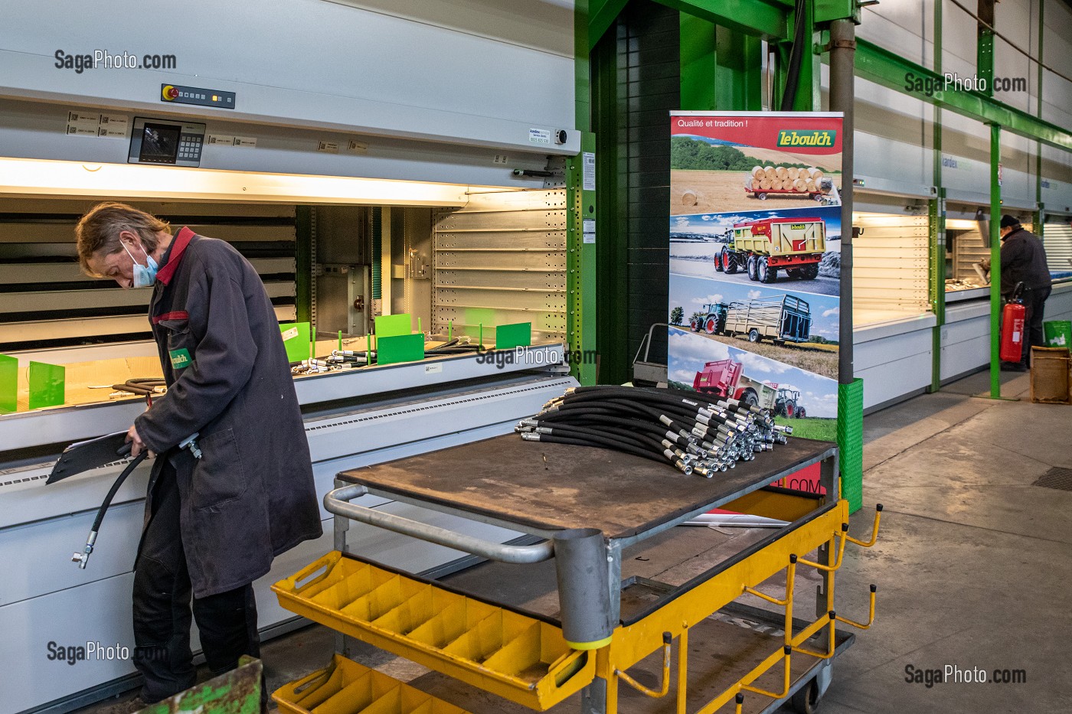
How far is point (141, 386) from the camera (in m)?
3.260
